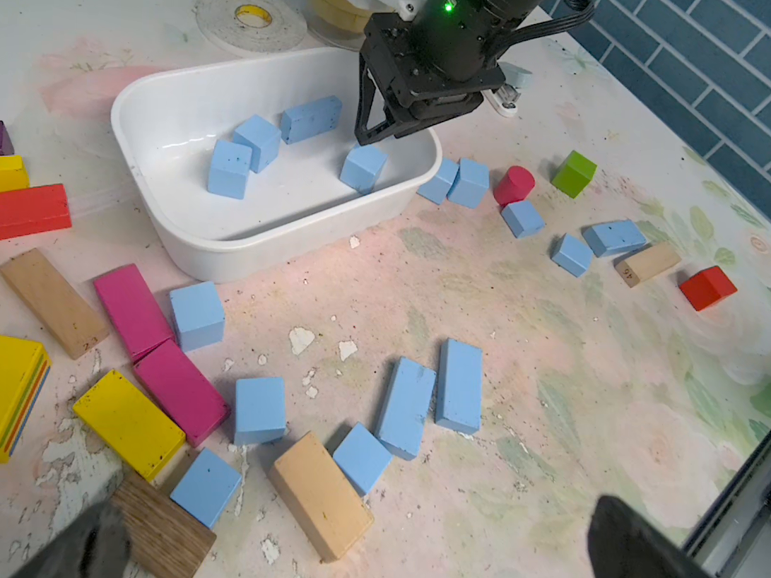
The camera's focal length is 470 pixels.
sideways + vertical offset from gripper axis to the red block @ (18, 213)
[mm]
The sideways and vertical offset from the gripper's axis to the red block @ (18, 213) is 230 millimeters to the left and 46 millimeters down.
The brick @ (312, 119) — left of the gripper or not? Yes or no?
yes
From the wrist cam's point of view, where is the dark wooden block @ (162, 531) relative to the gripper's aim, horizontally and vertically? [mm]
Adjust 100 millimeters to the left and 153 millimeters down.
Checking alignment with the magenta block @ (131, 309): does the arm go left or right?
It's left for the magenta block @ (131, 309).
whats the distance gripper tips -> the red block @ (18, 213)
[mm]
approx 332 millimeters
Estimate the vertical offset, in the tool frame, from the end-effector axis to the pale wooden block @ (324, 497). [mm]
The TCP, moving up or down in the tool frame to center on the pale wooden block @ (324, 497), needs to go 155 millimeters down.
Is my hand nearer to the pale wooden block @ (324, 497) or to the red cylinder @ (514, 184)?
Looks like the pale wooden block.
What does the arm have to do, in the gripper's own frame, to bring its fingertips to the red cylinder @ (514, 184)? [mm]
Measured from the fingertips in gripper coordinates, the red cylinder @ (514, 184) lies 155 millimeters to the right, 79 millimeters down and 367 millimeters forward.
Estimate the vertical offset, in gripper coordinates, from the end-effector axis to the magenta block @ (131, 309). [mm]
The TCP, moving up or down in the end effector's frame to center on the magenta block @ (131, 309), needs to go 93 millimeters down.
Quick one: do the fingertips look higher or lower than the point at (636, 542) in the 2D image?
The fingertips are higher in the 2D image.
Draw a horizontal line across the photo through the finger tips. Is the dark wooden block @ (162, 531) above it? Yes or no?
No.
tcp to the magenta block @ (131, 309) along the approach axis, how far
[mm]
I'd say 195 millimeters.
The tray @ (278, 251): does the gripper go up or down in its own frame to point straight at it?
For pointing at the tray @ (278, 251), the required vertical shift in the gripper's frame is down.
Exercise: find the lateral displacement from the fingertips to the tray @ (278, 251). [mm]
That's 57 millimeters to the left.
